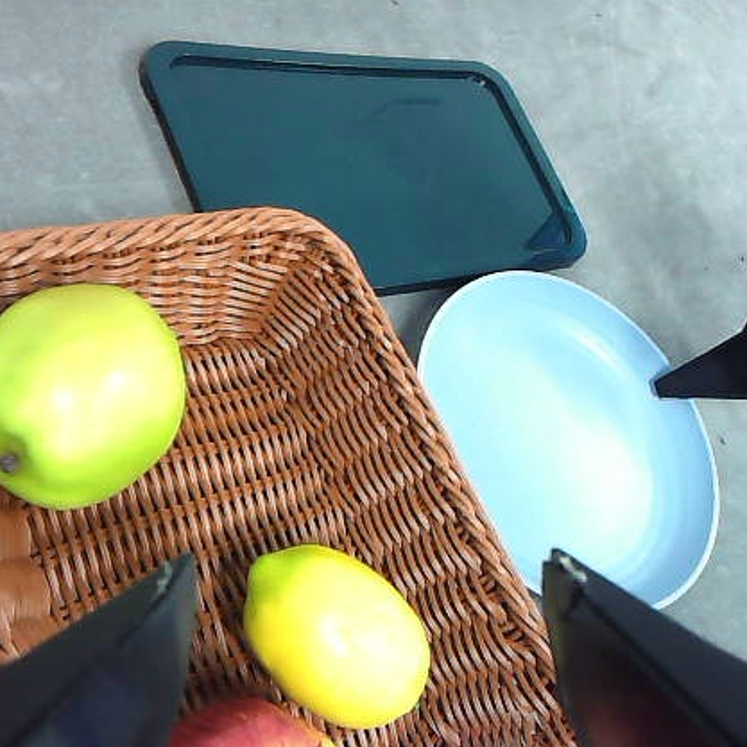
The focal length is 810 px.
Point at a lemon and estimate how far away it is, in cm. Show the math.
Location: (335, 631)
Edge pixels: (257, 558), (409, 710)
Apparent size = √((409 - 257)² + (710 - 558)²) = 215 px
Actual size ≈ 7.8 cm
Depth = focal length × actual size / apparent size = 810 × 7.8 / 215 = 29.4 cm
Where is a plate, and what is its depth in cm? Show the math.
Location: (558, 432)
Edge pixels: (494, 274), (668, 604)
Apparent size = √((668 - 494)² + (604 - 274)²) = 373 px
Actual size ≈ 20.2 cm
Depth = focal length × actual size / apparent size = 810 × 20.2 / 373 = 43.9 cm
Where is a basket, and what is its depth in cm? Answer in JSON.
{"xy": [323, 378], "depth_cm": 37.6}
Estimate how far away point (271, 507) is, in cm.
35.5
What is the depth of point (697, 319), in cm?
59.0
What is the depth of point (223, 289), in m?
0.36
